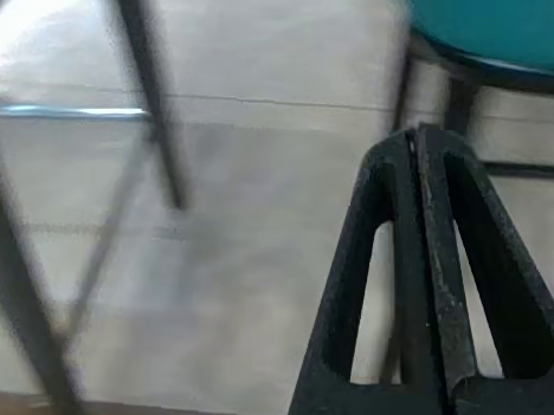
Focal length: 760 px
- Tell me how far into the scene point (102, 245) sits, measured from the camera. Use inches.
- 43.4 inches
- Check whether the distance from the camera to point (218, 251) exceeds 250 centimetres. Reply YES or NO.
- NO
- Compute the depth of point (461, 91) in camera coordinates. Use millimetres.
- 551 millimetres
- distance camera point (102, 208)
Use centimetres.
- 115.0 centimetres
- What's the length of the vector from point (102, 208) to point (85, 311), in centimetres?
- 18.4 centimetres
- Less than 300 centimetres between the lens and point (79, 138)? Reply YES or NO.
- YES
